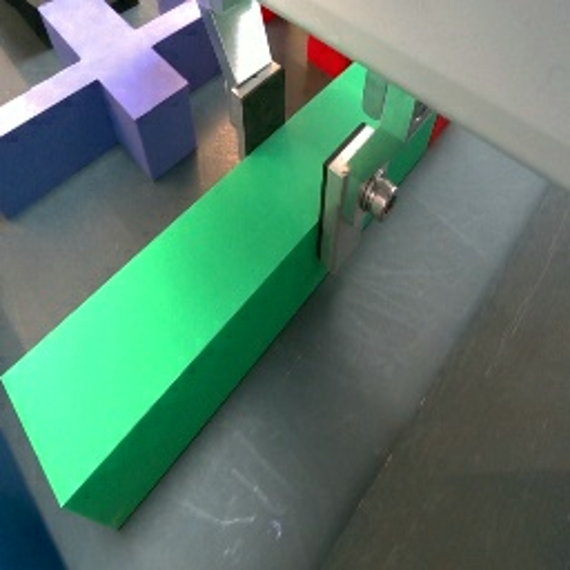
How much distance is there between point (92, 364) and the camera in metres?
0.111

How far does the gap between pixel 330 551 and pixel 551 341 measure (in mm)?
89

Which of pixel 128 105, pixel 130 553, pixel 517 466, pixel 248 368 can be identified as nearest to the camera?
pixel 517 466

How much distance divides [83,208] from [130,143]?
0.111 feet

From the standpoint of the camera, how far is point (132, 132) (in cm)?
16.8

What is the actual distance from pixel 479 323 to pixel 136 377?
0.128 meters

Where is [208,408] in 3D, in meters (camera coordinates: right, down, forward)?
(-0.027, 0.035, 0.132)

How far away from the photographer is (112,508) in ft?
0.380

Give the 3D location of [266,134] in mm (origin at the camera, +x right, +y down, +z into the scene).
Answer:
(-6, -52, 161)

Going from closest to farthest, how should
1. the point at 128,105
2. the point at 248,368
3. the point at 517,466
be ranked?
the point at 517,466, the point at 248,368, the point at 128,105

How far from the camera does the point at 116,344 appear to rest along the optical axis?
0.374ft

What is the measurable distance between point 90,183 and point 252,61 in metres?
0.100

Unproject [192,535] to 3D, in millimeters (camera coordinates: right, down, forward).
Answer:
(-29, 63, 116)

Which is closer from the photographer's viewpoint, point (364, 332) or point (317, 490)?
point (317, 490)

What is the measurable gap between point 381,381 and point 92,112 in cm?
16.9

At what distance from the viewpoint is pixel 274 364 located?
0.142m

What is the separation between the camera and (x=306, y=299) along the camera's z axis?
15.4 centimetres

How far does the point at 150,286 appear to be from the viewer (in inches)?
4.87

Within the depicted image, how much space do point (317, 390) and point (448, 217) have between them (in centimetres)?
9.9

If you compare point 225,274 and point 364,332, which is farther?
point 364,332

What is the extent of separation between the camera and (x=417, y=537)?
0.313ft

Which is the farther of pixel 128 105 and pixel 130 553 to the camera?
pixel 128 105

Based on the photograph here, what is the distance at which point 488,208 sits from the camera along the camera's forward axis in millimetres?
180
